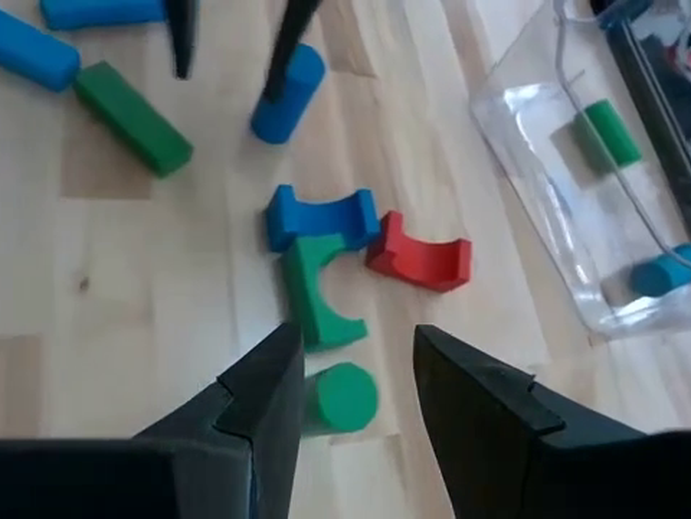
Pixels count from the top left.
Of the two objects the blue notched block near (x=343, y=216) and the blue cylinder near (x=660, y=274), which is at the smaller distance from the gripper's fingertips?
blue notched block
Tell me if the gripper is on the right or left side of the green block near (x=105, y=92) as shown in the photo.
right
With the green block near (x=105, y=92) as the fixed target, is the blue cylinder moved down or up in the image?
up
Suppose the gripper extends 5 inches forward. Do the fingertips end up beyond the point level with the green block near (x=105, y=92)? Reply YES or NO.
NO
